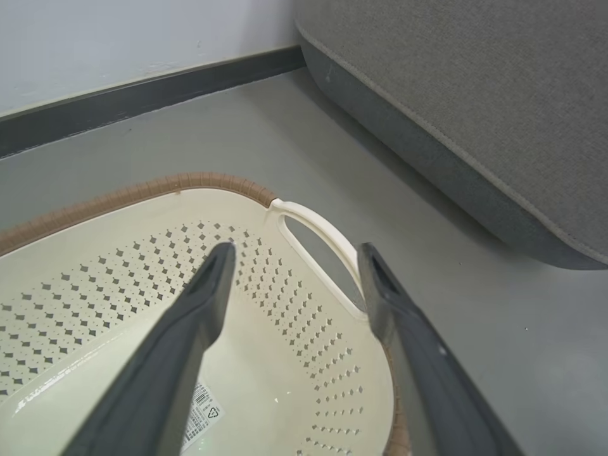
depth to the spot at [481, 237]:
46 centimeters
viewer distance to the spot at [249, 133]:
47 centimeters
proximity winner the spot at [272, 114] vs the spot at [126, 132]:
the spot at [126, 132]
